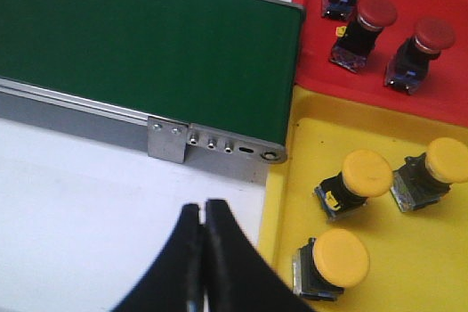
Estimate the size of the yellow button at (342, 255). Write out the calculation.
Real size ≈ 3.6 cm
Edge pixels: (322, 276), (359, 239)
Size in the image = sqrt((359 - 322)^2 + (276 - 239)^2) = 52 px
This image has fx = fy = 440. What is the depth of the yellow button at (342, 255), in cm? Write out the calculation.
Depth = focal length * real size / size in the image = 440 * 3.6 / 52 = 30.5 cm
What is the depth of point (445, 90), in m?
0.468
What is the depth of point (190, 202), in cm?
39.1
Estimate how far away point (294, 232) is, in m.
0.374
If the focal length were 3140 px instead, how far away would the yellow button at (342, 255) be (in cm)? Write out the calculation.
Depth = focal length * real size / size in the image = 3140 * 3.6 / 52 = 217.4 cm
